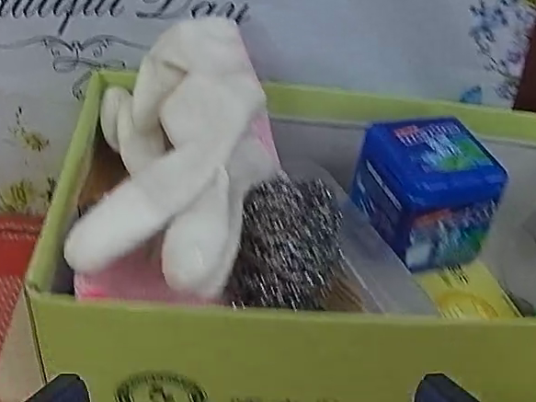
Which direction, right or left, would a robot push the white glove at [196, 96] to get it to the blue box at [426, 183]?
Right.
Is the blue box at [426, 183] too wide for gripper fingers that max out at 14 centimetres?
No.
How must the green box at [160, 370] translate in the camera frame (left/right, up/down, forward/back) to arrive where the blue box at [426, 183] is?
10.9 centimetres to the right; 7.2 centimetres up; 3.8 centimetres forward.
